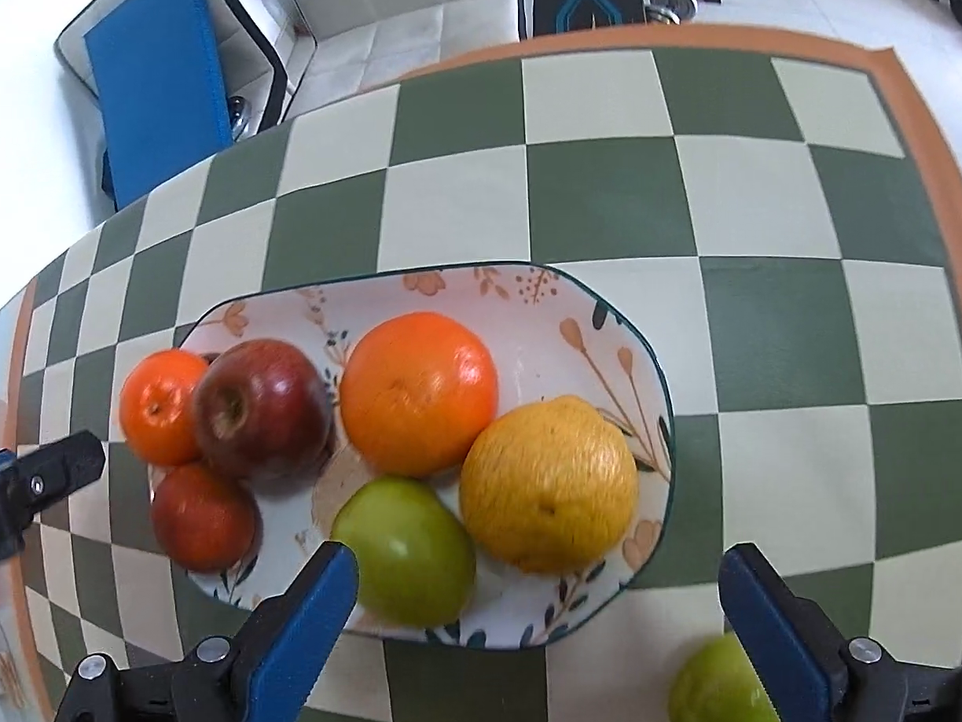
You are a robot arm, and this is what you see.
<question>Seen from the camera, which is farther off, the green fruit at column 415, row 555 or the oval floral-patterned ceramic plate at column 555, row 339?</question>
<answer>the oval floral-patterned ceramic plate</answer>
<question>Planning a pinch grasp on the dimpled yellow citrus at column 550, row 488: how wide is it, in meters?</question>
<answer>about 0.055 m</answer>
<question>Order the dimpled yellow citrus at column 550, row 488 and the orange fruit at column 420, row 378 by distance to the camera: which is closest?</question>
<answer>the dimpled yellow citrus</answer>
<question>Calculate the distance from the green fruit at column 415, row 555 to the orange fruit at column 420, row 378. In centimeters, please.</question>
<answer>about 6.1 cm</answer>
